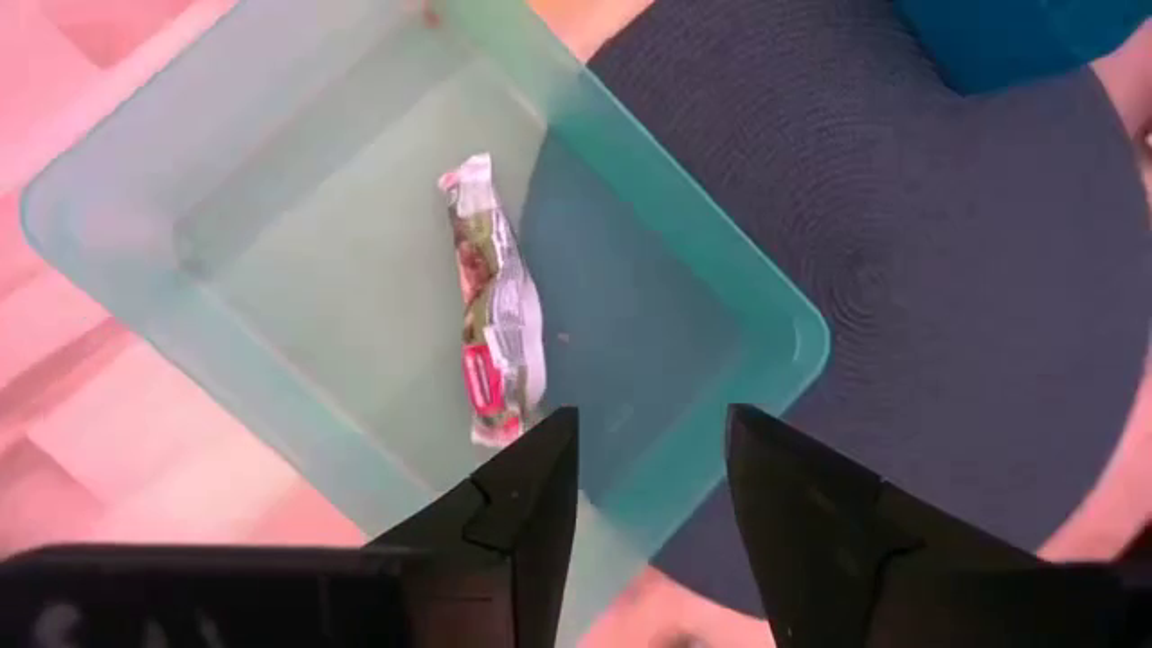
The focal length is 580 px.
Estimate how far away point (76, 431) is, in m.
0.25
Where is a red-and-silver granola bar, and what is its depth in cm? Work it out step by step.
Position in the image: (490, 297)
Edge pixels: (463, 304), (536, 294)
Size in the image = √((536 − 463)² + (304 − 294)²) = 74 px
Physical size ≈ 3.4 cm
Depth = focal length × physical size ÷ size in the image = 580 × 3.4 ÷ 74 = 26.6 cm
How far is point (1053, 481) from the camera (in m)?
0.35
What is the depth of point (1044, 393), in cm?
34.6
